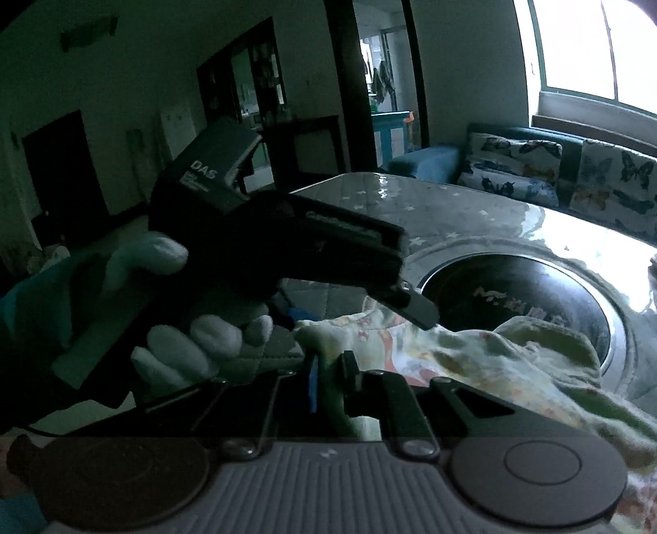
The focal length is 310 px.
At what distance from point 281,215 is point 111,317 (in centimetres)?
11.0

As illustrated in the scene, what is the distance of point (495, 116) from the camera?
1563 millimetres

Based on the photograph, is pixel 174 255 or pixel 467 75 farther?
pixel 467 75

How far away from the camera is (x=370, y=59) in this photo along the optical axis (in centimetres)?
322.3

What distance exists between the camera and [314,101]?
2.613 meters

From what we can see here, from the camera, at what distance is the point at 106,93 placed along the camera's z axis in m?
2.601

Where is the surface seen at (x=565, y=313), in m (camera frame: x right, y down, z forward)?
(0.258, 0.032, 0.258)

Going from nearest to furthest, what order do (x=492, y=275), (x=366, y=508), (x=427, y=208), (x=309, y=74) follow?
1. (x=366, y=508)
2. (x=492, y=275)
3. (x=427, y=208)
4. (x=309, y=74)

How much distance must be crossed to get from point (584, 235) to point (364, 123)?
2.664m

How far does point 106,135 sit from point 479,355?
4.518m

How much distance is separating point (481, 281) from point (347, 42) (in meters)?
2.839

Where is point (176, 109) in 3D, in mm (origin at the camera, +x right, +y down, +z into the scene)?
(-2161, -2483, 3423)

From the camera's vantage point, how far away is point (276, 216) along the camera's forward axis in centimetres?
14.8

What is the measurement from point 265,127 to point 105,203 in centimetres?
239.3

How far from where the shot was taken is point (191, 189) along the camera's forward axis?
0.473ft

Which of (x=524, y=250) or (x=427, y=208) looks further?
(x=427, y=208)

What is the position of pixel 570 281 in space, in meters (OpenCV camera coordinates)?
(0.307, -0.002, 0.296)

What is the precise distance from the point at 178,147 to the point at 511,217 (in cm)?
444.1

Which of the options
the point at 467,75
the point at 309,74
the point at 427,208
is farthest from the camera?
the point at 309,74

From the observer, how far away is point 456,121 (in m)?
1.781

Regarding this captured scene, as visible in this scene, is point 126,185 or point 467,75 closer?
point 467,75

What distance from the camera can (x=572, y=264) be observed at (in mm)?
324

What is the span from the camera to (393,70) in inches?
135.25
